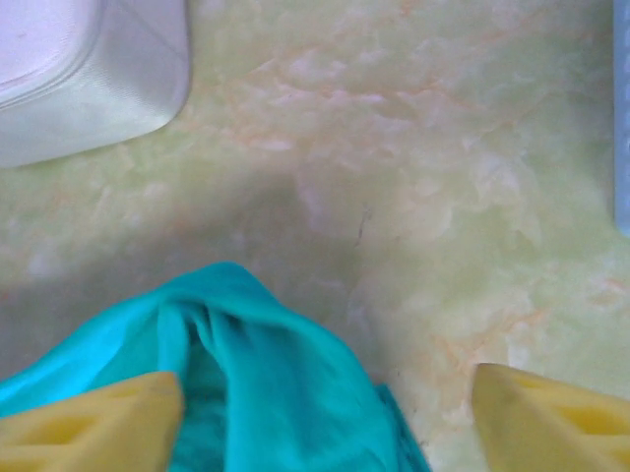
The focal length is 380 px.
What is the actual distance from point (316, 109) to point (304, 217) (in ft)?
0.25

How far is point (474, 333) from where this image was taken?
223 mm

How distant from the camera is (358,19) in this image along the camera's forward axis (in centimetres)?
26.1

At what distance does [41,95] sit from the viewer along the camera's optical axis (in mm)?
218

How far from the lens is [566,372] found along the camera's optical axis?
21.0 centimetres

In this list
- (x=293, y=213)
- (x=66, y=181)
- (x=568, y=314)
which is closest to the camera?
(x=568, y=314)

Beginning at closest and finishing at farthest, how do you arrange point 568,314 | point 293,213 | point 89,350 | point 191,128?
1. point 89,350
2. point 568,314
3. point 293,213
4. point 191,128

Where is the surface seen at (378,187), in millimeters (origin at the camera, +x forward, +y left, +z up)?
(246, -39, 32)

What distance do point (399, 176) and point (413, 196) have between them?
0.02 meters

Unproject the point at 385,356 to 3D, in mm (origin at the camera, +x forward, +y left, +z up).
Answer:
(234, -41, -73)

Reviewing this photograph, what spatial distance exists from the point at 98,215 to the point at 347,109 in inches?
8.14

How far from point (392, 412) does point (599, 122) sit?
20.7cm

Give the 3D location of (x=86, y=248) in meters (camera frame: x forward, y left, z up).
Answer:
(0.296, 0.181, -0.009)

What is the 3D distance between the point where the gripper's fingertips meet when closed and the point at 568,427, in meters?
0.05

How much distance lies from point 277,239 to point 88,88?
0.475 ft

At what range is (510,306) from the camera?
220mm

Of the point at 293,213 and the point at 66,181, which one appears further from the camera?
the point at 66,181

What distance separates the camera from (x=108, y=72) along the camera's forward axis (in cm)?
22.4

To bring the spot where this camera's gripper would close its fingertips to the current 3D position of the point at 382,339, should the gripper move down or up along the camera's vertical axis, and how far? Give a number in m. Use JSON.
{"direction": "down", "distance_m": 0.027}

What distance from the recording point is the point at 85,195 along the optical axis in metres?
0.30

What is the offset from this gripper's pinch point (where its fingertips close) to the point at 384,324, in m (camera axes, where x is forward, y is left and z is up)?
(0.143, -0.039, -0.018)

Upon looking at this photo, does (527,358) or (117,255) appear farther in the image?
(117,255)

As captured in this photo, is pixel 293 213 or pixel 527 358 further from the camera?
pixel 293 213

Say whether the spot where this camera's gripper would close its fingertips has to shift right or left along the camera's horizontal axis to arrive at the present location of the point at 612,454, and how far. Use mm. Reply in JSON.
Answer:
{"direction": "right", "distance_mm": 42}

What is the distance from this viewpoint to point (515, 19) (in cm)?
23.5

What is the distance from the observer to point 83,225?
0.30 m

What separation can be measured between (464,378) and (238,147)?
0.21 meters
